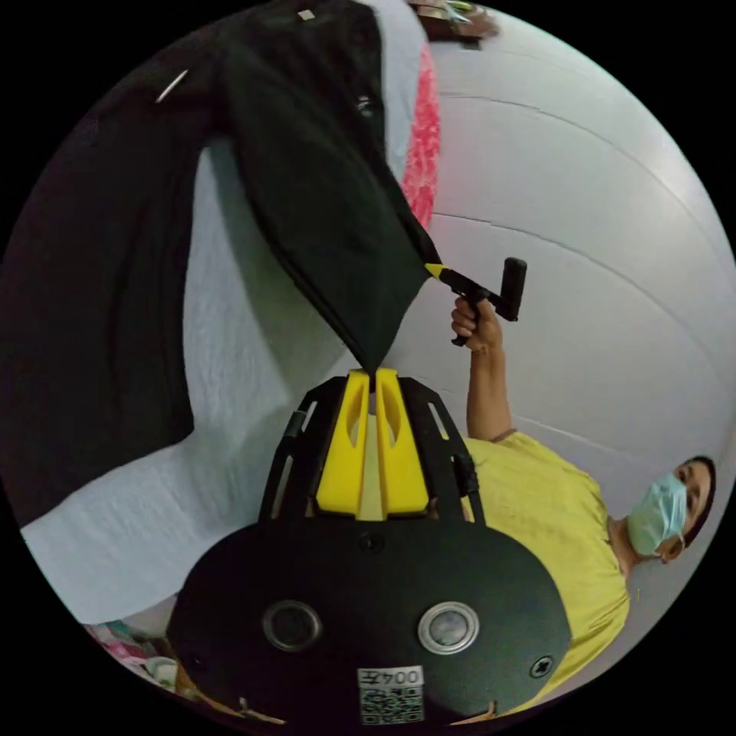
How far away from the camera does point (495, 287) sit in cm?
54.9

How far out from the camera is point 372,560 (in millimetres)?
41
